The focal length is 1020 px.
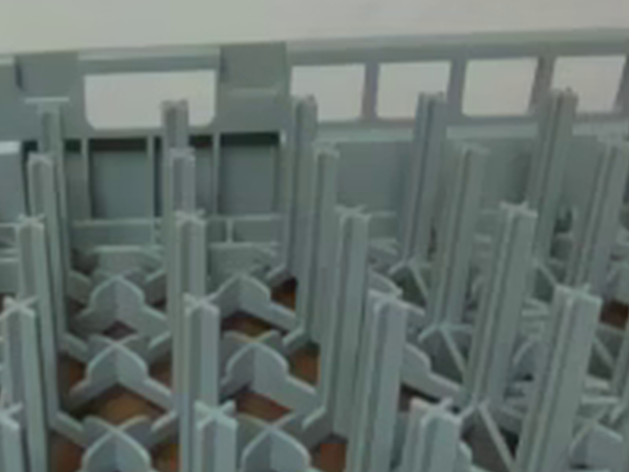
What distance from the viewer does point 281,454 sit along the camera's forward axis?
0.351 metres

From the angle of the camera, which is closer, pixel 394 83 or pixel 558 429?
pixel 558 429

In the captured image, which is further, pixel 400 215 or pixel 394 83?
pixel 394 83

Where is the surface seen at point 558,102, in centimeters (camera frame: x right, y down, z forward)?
(9.7, -5.5, 46.9)

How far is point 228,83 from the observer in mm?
471

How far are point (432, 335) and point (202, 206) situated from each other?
125mm

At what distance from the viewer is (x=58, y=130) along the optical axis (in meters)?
0.448

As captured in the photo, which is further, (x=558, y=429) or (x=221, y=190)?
(x=221, y=190)

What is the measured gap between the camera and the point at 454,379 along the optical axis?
0.413 m

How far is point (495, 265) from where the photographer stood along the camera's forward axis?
0.380 m

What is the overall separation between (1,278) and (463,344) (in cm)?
19.7

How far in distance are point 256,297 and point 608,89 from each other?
21.3 centimetres

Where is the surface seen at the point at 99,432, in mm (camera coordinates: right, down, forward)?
(-75, 69, 351)

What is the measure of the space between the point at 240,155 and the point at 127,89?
65mm

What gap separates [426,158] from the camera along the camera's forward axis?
468 millimetres

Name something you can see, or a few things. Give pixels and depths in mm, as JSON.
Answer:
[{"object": "grey rack", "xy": [385, 369], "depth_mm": 328}]

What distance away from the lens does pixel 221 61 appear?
469 mm

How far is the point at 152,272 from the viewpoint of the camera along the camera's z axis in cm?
45.5
